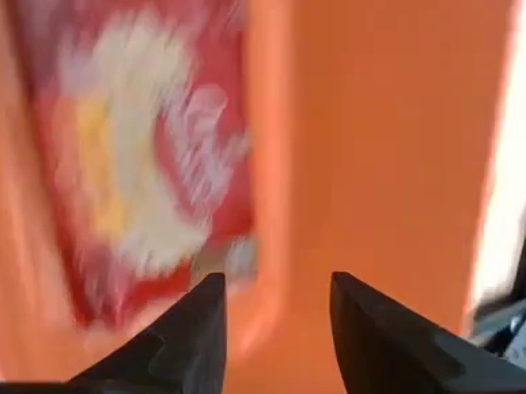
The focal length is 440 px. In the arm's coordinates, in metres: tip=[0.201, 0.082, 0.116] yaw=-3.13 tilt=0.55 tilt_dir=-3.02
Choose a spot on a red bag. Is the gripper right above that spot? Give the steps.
Red bag: pixel (128, 29)
Going straight down, the gripper lands at: (140, 192)
Gap right in the picture ≈ -0.001 m
Gap up in the picture ≈ 0.068 m
Picture right, in the arm's axes = (cos(yaw), sin(yaw)) = (cos(-3.13), sin(-3.13)) = (-1.000, -0.012)
Picture up, in the arm's axes = (-sin(yaw), cos(yaw)) = (0.012, -1.000)
Move = gap right × picture right + gap up × picture up = -0.001 × (-1.000, -0.012) + 0.068 × (0.012, -1.000) = (0.002, -0.068) m
Goal = tip + move = (0.201, 0.082) + (0.002, -0.068) = (0.203, 0.014) m
Length of the move = √(0.002² + (-0.068)²) = 0.068 m
Lined up (within 0.02 m)? 0.068 ≥ 0.02, so no
